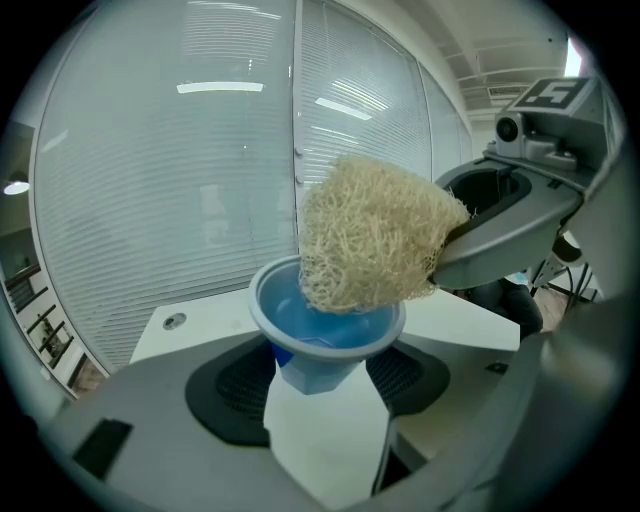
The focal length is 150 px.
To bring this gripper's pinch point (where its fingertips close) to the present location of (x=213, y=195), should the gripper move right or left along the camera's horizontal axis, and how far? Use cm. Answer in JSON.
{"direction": "left", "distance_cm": 30.4}

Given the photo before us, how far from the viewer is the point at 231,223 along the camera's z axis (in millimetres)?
402

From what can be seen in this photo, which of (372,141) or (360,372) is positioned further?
(372,141)

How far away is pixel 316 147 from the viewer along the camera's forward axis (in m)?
0.45

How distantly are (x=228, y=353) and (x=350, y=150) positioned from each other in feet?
2.19

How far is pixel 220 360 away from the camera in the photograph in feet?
0.17

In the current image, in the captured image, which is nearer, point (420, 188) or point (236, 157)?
point (420, 188)

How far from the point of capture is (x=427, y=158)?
0.83 m

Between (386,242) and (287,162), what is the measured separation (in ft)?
1.60

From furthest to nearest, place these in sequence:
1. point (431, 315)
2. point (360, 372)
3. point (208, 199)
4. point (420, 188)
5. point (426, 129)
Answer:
1. point (426, 129)
2. point (208, 199)
3. point (431, 315)
4. point (360, 372)
5. point (420, 188)

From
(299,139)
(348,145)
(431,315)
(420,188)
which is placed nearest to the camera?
(420,188)

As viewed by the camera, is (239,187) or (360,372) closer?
(360,372)

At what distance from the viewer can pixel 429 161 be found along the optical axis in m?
0.85

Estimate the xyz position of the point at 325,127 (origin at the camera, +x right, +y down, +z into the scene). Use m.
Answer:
(0.022, -0.448, 0.444)

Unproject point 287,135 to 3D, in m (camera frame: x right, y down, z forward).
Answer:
(-0.100, -0.372, 0.399)

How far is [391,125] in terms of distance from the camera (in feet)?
1.95

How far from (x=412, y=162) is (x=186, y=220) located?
1.12 meters

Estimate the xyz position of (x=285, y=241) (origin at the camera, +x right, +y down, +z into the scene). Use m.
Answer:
(-0.114, -0.039, 0.500)

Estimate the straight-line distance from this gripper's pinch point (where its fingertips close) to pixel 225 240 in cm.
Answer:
42.2

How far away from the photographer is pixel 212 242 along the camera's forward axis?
388 mm

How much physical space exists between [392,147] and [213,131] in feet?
2.53

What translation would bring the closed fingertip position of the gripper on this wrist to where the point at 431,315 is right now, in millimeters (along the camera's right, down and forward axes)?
(250, 90, 175)

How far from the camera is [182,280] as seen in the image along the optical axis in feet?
1.19

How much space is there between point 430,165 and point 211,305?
1.46 metres

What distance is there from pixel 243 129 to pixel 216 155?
0.11 meters

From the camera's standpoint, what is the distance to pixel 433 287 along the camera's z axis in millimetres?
62

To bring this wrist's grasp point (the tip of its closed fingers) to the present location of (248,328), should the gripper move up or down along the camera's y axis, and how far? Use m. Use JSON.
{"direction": "down", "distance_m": 0.102}
